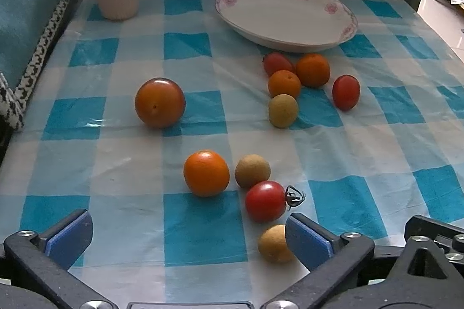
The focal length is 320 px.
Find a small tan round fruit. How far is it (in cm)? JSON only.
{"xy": [253, 169], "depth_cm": 22.5}
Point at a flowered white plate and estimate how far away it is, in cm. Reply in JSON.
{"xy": [284, 15], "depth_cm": 39.3}
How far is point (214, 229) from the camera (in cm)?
21.4
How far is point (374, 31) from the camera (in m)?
0.382
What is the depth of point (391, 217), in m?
0.206
